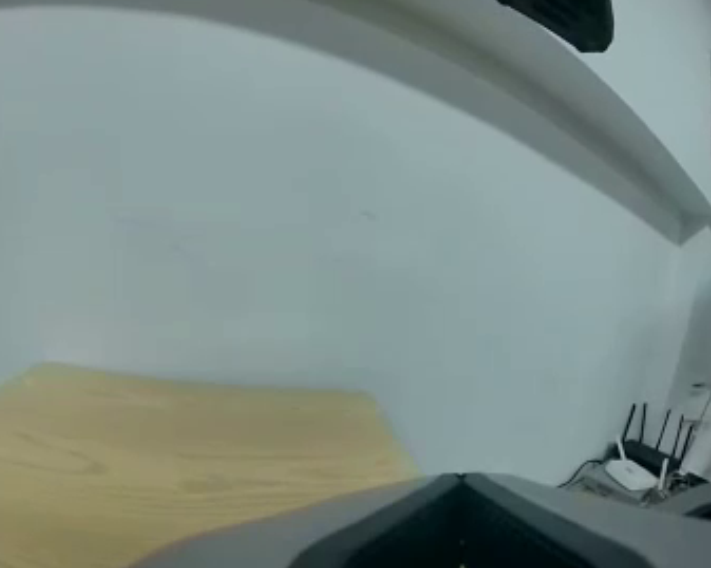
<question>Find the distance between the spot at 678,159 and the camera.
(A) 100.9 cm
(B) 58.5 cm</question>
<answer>B</answer>
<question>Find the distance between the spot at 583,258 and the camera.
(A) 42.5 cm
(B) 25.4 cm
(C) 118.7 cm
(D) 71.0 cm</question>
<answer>D</answer>
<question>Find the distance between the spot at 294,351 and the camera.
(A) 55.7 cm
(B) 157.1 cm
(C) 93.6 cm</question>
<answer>A</answer>
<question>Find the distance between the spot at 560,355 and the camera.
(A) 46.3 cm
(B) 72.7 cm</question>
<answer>B</answer>
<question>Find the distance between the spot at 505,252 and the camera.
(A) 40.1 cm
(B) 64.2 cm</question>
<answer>B</answer>
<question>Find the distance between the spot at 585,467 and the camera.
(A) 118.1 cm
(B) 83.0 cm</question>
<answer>B</answer>
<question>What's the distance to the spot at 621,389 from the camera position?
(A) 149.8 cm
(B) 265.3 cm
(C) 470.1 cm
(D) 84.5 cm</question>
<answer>D</answer>
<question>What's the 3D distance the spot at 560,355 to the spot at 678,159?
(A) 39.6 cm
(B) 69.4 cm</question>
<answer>B</answer>
